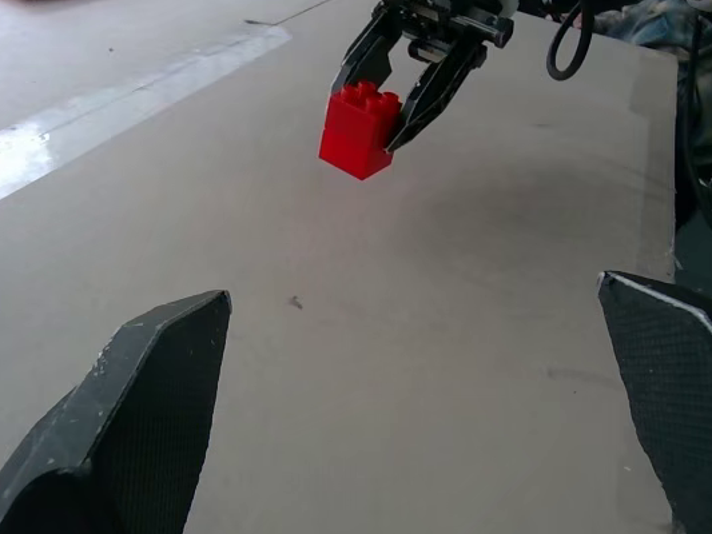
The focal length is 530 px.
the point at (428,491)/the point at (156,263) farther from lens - The point at (156,263)
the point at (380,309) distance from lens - 25 cm
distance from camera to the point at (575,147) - 41 cm
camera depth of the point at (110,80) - 40 cm
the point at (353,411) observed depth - 21 cm
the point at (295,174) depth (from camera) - 33 cm
